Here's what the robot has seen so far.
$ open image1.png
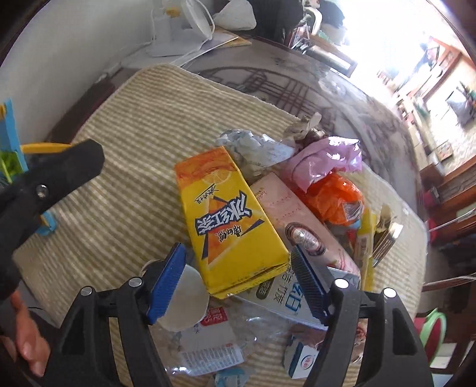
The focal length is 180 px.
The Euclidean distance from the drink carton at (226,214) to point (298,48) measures 60.5 inches.
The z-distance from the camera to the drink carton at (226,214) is 5.1 inches.
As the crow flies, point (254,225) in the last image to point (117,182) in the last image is 7.5 inches.
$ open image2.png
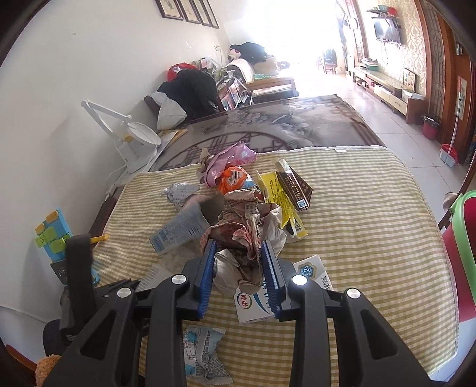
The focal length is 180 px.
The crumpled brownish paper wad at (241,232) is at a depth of 4.7 inches.
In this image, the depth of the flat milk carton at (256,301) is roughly 7.1 inches.
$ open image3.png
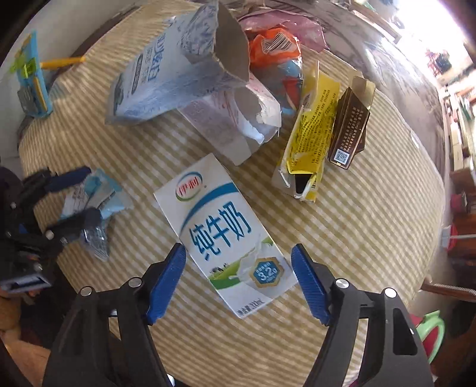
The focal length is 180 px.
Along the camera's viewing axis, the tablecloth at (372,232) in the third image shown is 5.9 inches out.
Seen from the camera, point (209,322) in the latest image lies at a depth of 5.4 inches.
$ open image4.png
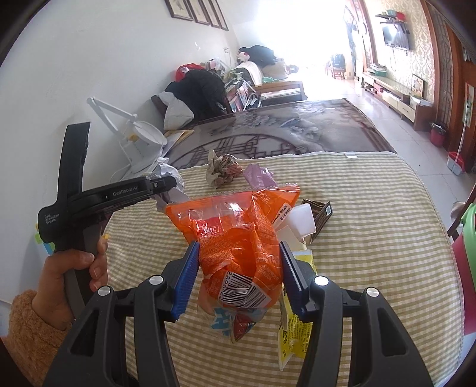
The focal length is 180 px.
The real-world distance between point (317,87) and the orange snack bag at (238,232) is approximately 161.4 inches.
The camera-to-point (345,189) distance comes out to 11.0 inches.
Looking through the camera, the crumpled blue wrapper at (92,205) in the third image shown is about 4.8 inches away.
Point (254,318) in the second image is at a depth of 6.6 inches.
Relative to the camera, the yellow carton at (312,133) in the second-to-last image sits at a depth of 5.1 inches.
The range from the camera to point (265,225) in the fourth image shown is 4.6 inches.
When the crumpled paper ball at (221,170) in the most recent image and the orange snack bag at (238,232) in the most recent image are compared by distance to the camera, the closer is the orange snack bag.
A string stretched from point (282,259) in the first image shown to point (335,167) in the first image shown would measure 5.2 inches.
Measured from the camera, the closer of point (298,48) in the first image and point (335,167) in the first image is point (335,167) in the first image.
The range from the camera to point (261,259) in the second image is 4.2 inches.
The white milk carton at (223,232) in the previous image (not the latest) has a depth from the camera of 5.8 inches.
